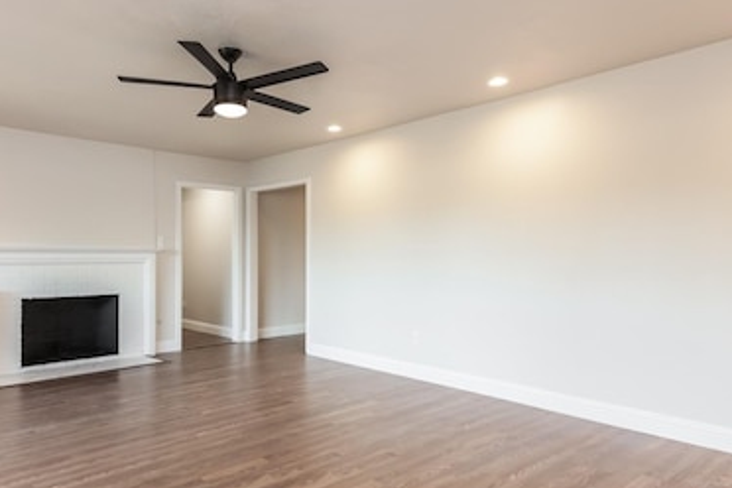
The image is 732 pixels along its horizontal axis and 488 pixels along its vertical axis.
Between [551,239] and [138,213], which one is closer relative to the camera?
[551,239]

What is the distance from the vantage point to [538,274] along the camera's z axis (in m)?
4.59

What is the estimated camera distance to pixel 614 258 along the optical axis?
4.18 meters

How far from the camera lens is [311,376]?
5308 mm

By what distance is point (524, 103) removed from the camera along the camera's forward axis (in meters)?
4.72

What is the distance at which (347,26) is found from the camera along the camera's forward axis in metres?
3.26

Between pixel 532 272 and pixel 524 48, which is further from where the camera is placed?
pixel 532 272

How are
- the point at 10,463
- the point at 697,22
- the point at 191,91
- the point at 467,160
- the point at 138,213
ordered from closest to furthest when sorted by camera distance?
the point at 10,463 → the point at 697,22 → the point at 191,91 → the point at 467,160 → the point at 138,213

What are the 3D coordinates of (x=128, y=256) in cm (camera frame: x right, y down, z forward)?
(-288, 16, 616)

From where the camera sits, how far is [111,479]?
9.02ft

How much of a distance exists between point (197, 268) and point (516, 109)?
5.48 metres

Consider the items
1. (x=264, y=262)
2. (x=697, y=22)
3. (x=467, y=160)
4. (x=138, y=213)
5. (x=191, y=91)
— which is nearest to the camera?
(x=697, y=22)

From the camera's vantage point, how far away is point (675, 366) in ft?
12.6

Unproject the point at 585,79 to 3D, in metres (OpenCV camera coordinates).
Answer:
(1.65, -1.24, 4.37)

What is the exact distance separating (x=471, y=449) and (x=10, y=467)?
2806 millimetres

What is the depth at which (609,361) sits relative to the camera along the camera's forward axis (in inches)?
164

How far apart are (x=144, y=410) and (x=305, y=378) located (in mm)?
1664

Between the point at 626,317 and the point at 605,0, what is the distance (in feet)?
7.16

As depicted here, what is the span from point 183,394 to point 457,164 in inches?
129

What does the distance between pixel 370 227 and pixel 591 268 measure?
2368mm

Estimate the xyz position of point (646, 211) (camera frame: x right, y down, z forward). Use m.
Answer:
(1.96, -0.21, 4.04)

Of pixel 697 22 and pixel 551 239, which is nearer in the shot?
pixel 697 22

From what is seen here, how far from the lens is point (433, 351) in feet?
17.3
